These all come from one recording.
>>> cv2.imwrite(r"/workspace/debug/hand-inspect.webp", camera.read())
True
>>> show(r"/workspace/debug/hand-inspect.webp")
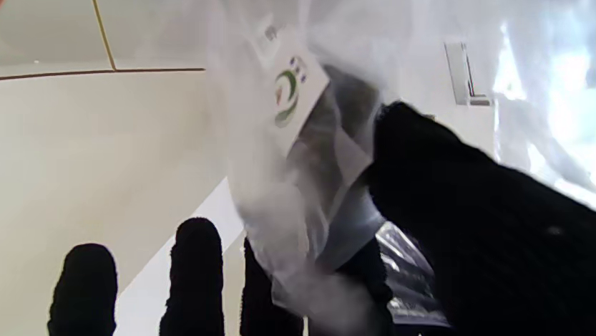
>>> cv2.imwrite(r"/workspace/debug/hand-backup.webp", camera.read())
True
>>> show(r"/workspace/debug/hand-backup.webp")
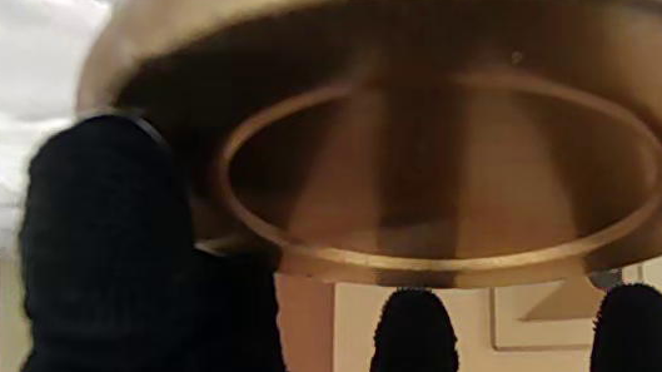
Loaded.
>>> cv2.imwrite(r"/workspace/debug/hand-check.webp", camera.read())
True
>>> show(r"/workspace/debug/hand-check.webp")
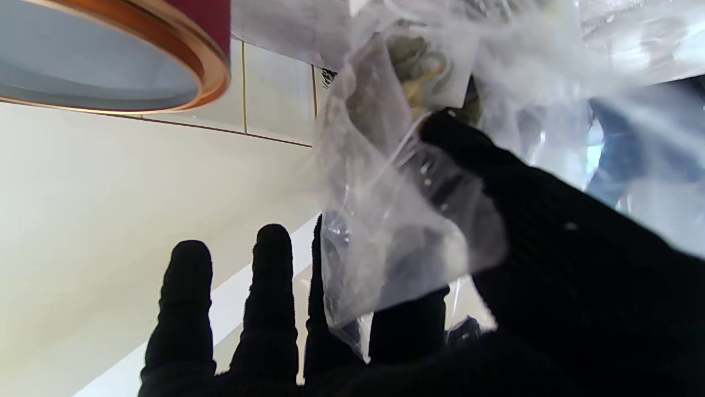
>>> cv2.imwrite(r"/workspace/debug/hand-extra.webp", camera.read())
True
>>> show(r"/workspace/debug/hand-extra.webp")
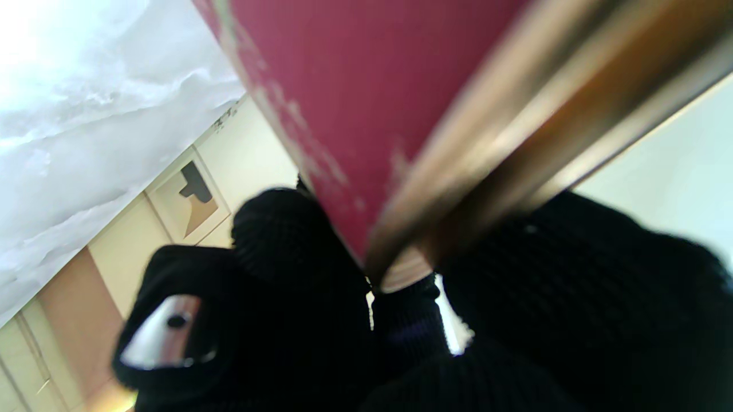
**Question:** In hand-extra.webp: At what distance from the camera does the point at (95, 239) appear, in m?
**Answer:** 0.439

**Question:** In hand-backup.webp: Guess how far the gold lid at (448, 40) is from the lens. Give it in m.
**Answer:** 0.063

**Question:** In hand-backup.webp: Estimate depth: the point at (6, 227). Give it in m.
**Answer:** 0.465

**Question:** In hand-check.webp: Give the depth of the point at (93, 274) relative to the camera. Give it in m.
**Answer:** 0.296

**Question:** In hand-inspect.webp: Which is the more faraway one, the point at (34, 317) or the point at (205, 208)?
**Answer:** point at (205, 208)

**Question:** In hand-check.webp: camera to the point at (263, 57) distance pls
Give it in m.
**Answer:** 0.406

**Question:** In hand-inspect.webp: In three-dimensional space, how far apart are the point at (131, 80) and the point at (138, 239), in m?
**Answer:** 0.151

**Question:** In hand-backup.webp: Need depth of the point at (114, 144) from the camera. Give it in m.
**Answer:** 0.079

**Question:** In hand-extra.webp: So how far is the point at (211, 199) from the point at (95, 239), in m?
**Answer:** 0.186

